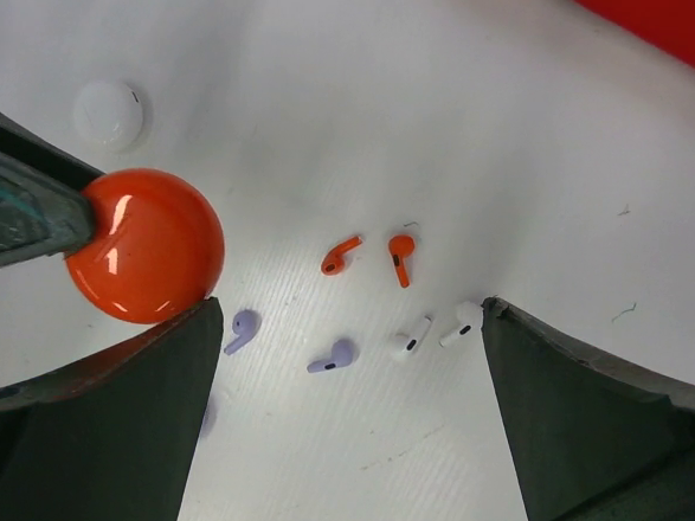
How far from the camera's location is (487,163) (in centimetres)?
27.9

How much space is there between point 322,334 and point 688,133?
24.7 centimetres

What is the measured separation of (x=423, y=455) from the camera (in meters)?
0.293

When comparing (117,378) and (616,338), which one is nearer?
(117,378)

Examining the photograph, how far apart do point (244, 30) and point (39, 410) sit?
0.302m

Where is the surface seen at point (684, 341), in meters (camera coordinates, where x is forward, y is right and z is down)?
(0.260, 0.194, 0.047)

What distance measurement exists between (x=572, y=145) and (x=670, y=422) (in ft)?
0.800

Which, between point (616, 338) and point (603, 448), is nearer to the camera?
point (603, 448)

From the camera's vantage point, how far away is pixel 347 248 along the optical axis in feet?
0.965

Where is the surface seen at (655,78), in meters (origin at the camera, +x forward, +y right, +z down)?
(0.258, 0.177, -0.105)

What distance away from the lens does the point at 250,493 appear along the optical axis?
1.046 feet

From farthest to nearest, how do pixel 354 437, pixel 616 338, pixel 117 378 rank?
1. pixel 354 437
2. pixel 616 338
3. pixel 117 378

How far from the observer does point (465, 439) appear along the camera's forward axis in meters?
0.287

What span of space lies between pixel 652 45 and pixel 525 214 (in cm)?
11.9

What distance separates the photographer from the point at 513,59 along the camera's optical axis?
0.899 feet

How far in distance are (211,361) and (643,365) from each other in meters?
0.249

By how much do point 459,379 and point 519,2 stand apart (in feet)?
0.761

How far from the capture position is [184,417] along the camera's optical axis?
0.118 meters

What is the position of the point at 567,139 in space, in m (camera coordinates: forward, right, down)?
(0.269, 0.131, -0.072)

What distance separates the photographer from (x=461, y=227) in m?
0.284

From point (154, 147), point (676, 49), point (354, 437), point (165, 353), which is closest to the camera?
point (165, 353)

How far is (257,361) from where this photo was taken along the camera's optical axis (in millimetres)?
314

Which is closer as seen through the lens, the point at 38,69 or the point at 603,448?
the point at 603,448
